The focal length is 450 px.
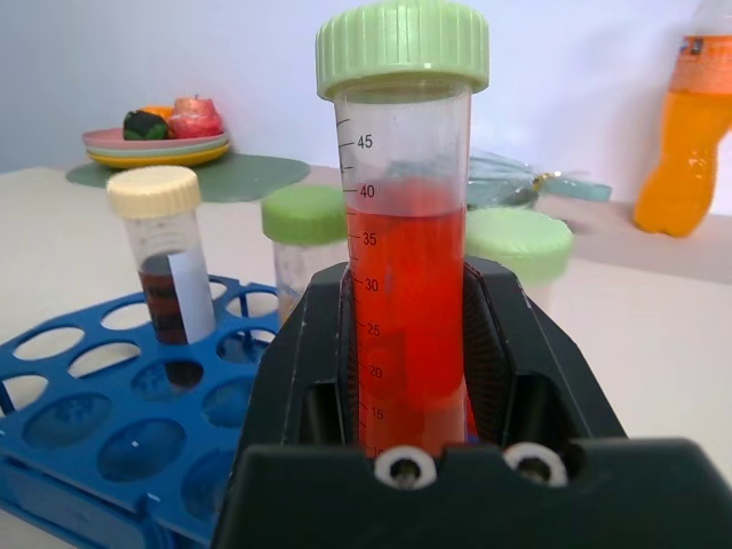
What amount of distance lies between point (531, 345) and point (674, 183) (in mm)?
456

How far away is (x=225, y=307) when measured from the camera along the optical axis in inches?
8.95

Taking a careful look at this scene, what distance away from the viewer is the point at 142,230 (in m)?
0.170

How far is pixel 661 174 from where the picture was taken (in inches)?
16.80

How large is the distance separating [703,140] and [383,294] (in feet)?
1.487

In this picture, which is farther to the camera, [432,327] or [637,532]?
[432,327]

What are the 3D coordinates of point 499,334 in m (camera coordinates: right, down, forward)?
(0.022, 0.010, 0.072)

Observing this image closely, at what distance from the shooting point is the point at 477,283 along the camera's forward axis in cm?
8.8

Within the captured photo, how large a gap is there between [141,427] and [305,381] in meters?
0.120

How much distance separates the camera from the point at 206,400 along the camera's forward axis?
16.8cm

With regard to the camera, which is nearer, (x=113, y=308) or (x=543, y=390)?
(x=543, y=390)

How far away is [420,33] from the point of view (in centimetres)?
7.1

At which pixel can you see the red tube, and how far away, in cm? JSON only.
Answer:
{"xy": [408, 310], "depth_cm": 8.8}

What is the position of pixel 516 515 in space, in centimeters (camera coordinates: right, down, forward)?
(1.8, 2.8, 5.1)

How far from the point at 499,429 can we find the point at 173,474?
10.7 cm

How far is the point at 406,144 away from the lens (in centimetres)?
7.9

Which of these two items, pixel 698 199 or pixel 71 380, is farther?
pixel 698 199

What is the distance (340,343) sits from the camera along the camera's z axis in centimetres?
7.1
